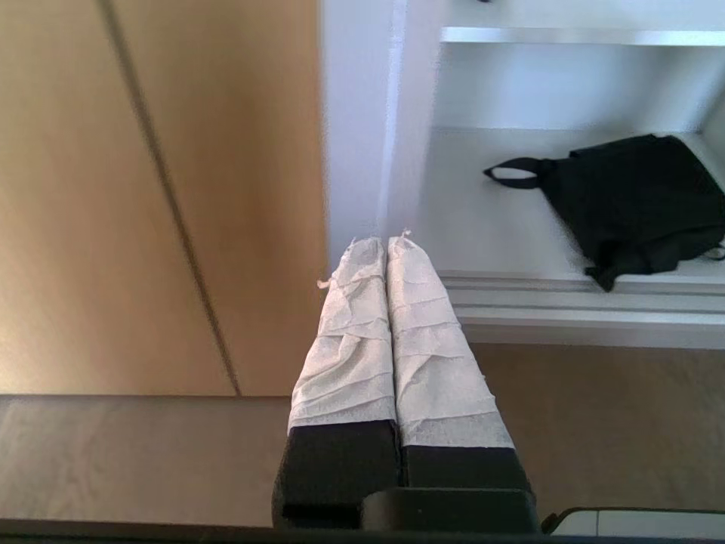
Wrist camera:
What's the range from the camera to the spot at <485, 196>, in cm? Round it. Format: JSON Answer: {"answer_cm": 103}
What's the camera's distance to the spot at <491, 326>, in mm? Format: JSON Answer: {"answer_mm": 863}
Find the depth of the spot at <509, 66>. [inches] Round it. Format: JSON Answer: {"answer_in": 43}
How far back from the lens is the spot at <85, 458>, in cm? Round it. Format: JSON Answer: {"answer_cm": 72}
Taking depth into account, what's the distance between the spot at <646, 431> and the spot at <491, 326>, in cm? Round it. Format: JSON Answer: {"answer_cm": 28}
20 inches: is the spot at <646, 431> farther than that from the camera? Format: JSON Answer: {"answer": true}
